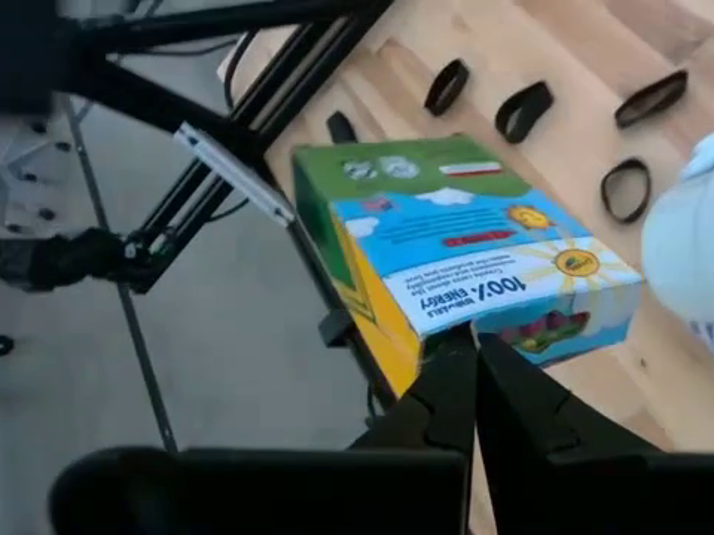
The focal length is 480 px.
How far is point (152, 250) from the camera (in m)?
0.67
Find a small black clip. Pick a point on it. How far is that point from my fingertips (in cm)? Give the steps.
Where the fingertips would meet: at (474, 352), depth ≈ 10.9 cm
Small black clip: at (527, 104), depth ≈ 41.7 cm
Ahead = object depth − fingertip depth = 41.7 − 10.9 = 30.8 cm
Right of the fingertips ≈ 7.6 cm
Down from the fingertips ≈ -16.2 cm
Total distance = √(ahead² + right² + down²) = √(30.8² + 7.6² + (-16.2)²) = 35.6 cm
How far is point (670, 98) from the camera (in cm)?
36.8
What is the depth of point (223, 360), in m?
1.79
